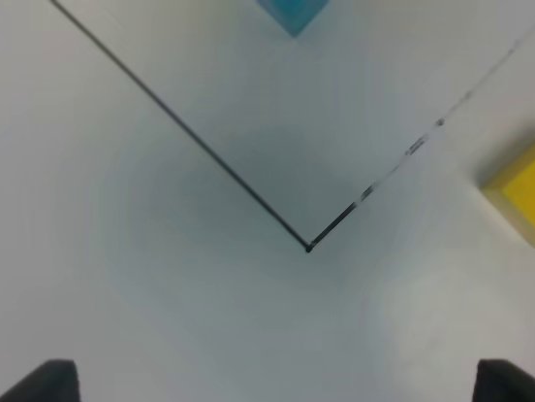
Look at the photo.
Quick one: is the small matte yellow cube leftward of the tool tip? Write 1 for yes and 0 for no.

0

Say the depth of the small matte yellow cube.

Around 0.274 meters.

